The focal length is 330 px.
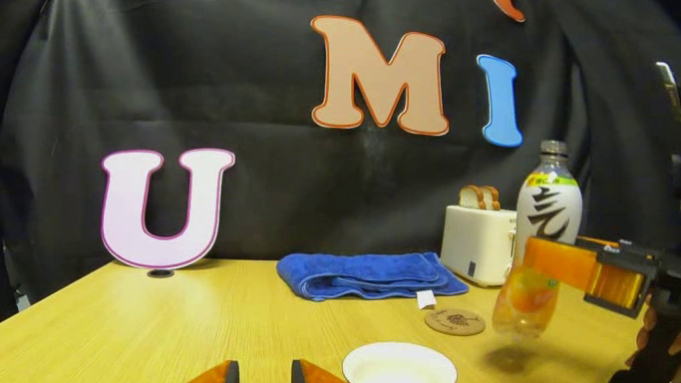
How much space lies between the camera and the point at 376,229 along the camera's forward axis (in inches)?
29.44

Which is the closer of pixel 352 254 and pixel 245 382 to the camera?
pixel 245 382

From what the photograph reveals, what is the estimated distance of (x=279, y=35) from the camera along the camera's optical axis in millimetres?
653

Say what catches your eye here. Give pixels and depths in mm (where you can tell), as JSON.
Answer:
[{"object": "fluffy terry-cloth towel", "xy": [370, 274], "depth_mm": 533}, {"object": "glossy glazed ceramic teacup", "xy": [400, 377]}]

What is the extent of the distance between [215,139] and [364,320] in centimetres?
50.3

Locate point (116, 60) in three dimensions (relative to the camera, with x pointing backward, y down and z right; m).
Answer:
(-0.546, -0.370, -0.485)

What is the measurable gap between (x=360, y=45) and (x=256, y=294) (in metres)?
0.652

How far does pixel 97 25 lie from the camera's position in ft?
1.675

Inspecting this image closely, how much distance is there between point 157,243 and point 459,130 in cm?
77.7

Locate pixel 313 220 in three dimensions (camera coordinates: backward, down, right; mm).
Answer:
(-708, 74, -59)

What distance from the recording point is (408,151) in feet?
2.459

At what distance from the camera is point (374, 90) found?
0.709 m

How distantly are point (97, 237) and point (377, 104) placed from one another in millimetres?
719

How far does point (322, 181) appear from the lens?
2.314 feet

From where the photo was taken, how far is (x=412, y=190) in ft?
2.501

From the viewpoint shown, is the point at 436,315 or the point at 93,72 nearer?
the point at 436,315

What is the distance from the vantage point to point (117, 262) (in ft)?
1.768

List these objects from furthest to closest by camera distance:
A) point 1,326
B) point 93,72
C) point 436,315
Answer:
point 93,72 → point 436,315 → point 1,326
